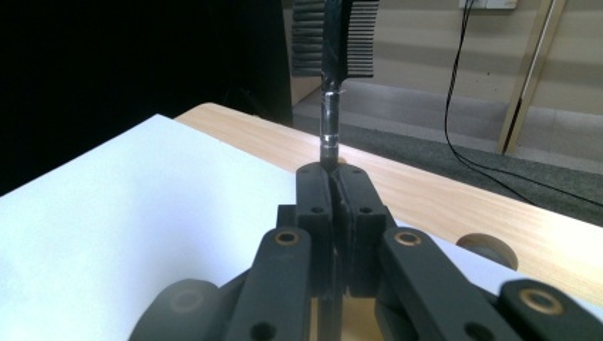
the depth at the point at (516, 70) (cm)? Roughly is fine. Digits only. -> 111
I want to know how far the black brush at (334, 36) is from the camera. Measure in cm. Roughly is fine. Digits only. -> 9
From the camera, how far is the point at (161, 68) (cm)? Roughly is fine. Digits only. -> 125
Camera-to-point at (86, 49) range (cm)? Roughly is fine. Digits only. -> 103
Please tell me the depth of the point at (269, 85) as seen from the camera. Measure in cm. Roughly is fine. Digits only. -> 138
